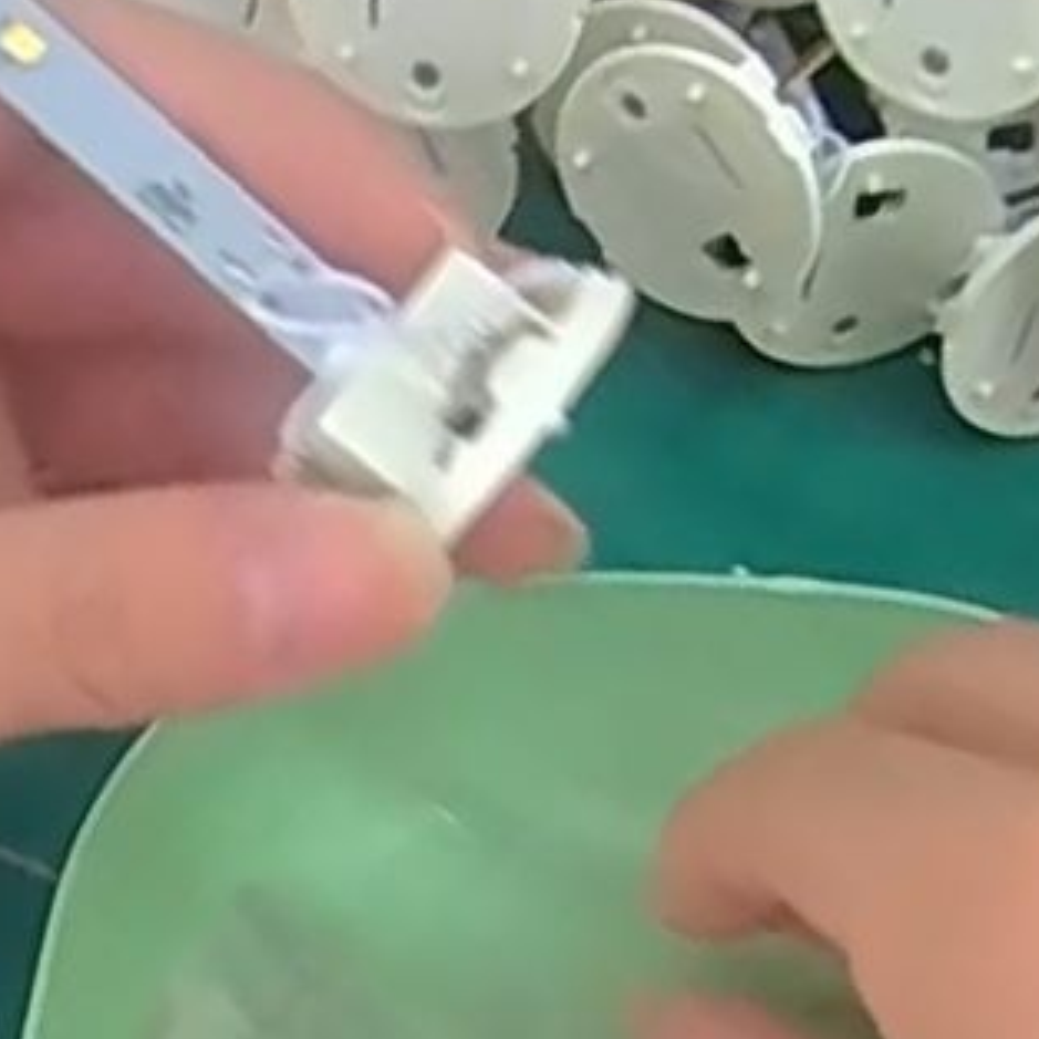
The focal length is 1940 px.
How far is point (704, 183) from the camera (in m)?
0.254
